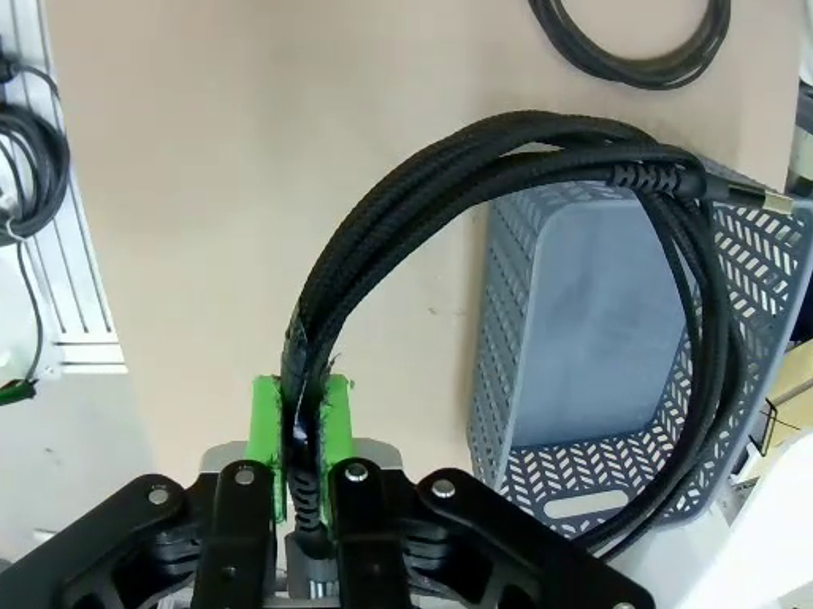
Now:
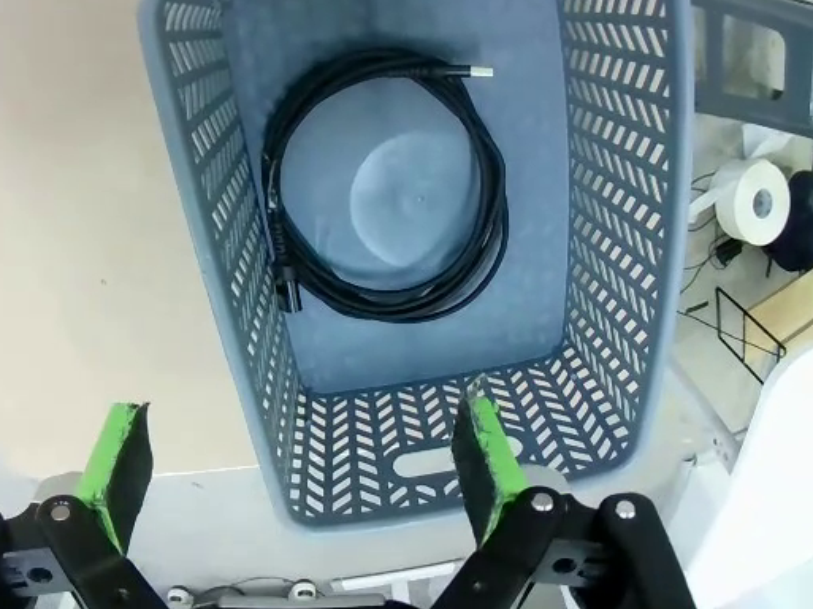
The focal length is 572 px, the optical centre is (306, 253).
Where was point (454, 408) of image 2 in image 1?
[581, 468]
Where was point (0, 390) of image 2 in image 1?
[194, 429]
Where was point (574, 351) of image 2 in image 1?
[662, 429]
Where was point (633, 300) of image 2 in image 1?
hidden
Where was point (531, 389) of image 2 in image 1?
[631, 455]
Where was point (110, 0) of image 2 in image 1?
[407, 135]
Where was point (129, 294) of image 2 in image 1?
[354, 366]
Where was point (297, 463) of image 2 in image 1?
hidden
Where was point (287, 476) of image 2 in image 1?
hidden
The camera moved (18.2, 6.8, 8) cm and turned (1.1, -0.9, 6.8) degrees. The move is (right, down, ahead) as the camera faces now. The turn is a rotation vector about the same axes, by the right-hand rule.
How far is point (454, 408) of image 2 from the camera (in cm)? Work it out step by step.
Match in image 1: (581, 468)
Lens distortion: too large to triangulate
Depth ~ 37.8 cm
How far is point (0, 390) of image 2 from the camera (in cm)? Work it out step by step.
Match in image 1: (194, 429)
Lens distortion: too large to triangulate
Depth ~ 42.6 cm
